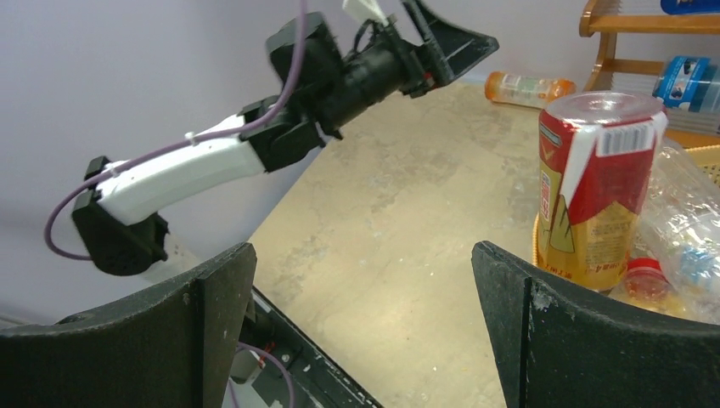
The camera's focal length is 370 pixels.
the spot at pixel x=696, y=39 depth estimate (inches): 18.5
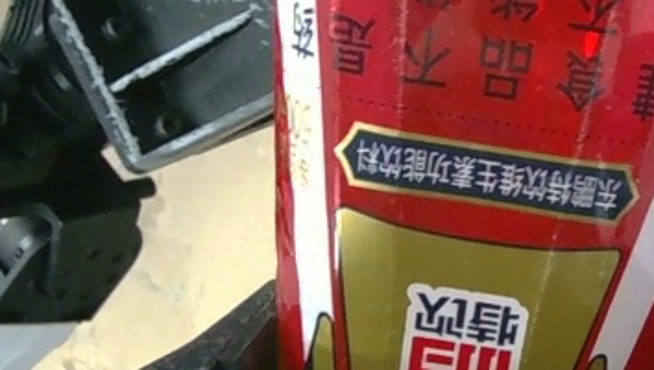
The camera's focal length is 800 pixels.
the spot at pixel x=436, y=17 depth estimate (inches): 3.3
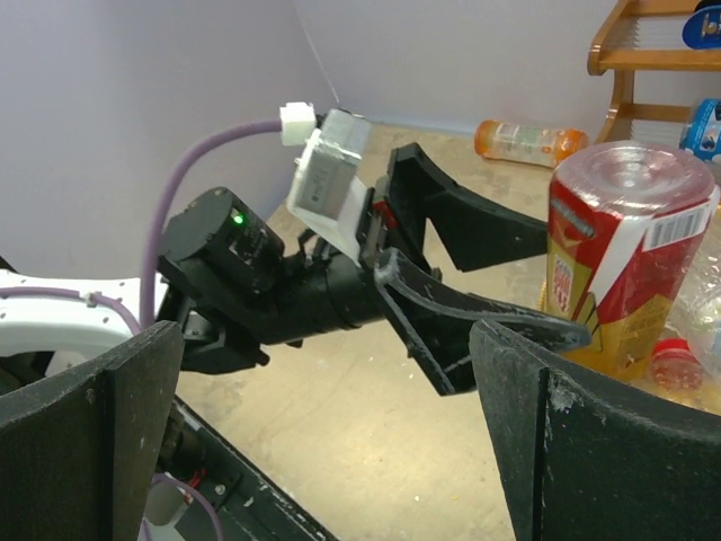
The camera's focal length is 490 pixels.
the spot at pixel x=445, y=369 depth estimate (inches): 10.5
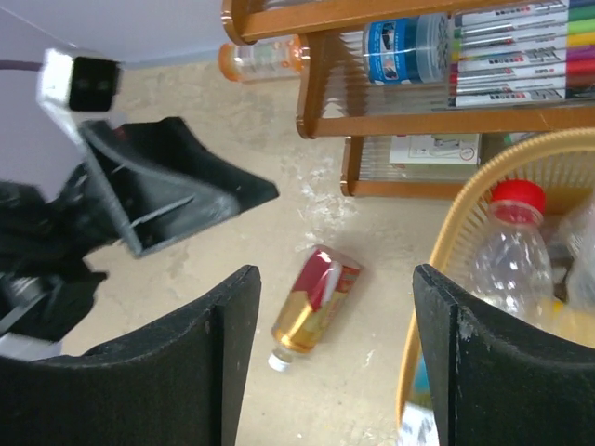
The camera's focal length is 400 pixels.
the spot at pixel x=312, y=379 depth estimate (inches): 23.0
